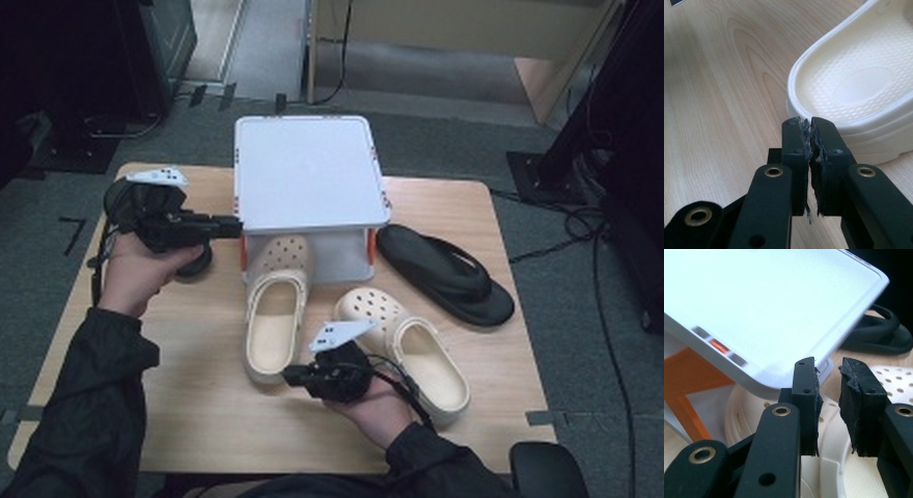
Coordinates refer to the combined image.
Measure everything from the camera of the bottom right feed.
1. Could you check which is nearer to the camera, the point at (737, 294) or the point at (774, 259)? Reply in plain English.
the point at (737, 294)
2. does the camera sit more than 8 centimeters from the point at (748, 377)
Reply YES or NO.
YES
3. How far off is the point at (906, 357) from the point at (774, 259)? Reply in plain English.
About 38.7 centimeters.
4. The point at (891, 371) closer than 51 centimeters to the lens? Reply YES or NO.
YES
